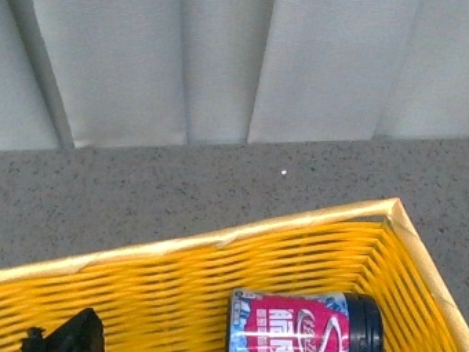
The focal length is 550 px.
> Figure out the distance from the fingertips to the yellow basket seen at (443, 304).
19.9 cm.
